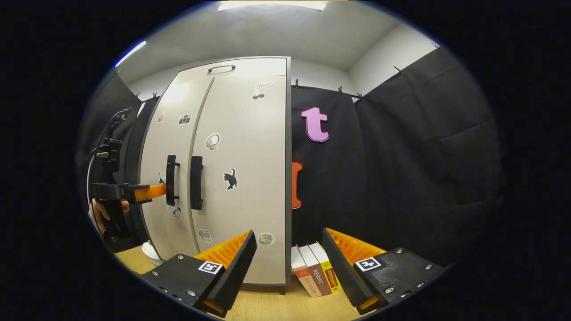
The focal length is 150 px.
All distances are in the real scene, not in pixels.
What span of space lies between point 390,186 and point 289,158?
26.69 inches

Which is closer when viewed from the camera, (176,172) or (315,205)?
(176,172)

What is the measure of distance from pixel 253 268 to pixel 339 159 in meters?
0.793

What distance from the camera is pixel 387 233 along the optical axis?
22.38 inches

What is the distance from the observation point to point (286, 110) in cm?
37.5

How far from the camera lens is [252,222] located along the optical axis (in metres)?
0.315

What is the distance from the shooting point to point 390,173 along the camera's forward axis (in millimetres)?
664

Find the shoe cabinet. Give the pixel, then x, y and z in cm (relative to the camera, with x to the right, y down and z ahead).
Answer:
[223, 169], at (-15.5, 1.6, 32.8)

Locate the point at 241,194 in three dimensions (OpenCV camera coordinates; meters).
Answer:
(-0.108, 0.083, 0.324)

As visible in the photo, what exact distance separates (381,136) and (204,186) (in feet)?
3.167

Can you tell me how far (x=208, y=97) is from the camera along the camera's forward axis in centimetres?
36.0

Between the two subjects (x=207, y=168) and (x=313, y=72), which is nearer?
(x=207, y=168)

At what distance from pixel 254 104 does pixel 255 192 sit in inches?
10.70

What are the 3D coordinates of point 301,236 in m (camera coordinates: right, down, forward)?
(0.093, 0.495, 0.743)

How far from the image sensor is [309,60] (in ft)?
5.378

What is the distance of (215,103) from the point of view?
0.357 metres

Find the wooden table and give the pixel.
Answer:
(268, 307)

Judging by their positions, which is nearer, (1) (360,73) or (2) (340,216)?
(2) (340,216)

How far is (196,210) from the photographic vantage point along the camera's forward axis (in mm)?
301
